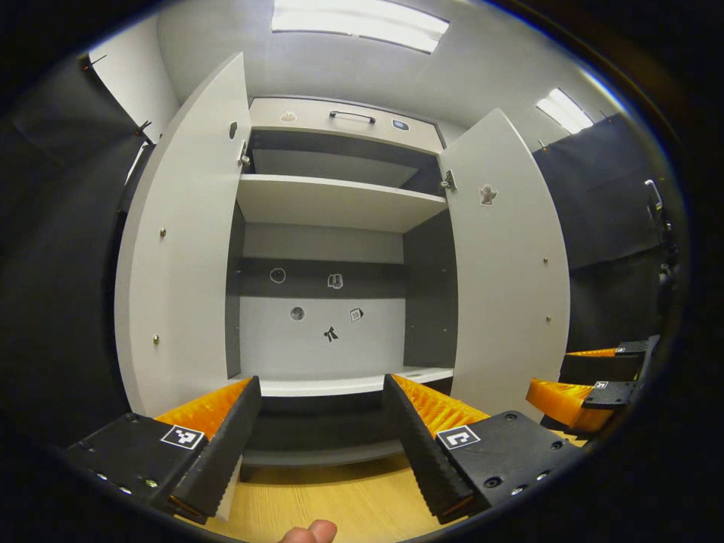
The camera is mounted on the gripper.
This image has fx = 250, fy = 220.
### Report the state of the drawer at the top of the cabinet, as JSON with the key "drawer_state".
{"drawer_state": "shut"}

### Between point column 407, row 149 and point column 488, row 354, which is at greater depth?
point column 407, row 149

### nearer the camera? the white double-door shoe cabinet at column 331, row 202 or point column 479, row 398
point column 479, row 398

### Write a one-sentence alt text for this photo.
A fisheye view from a robot gripper facing a white and grey cabinet with stickers inside, with another gripper at the right.

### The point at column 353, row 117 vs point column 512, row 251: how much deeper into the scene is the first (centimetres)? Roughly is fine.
10 centimetres

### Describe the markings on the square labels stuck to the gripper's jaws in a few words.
Black-and-white fiducial marker patterns

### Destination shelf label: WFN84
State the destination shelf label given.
The destination shelf label is WFN84.

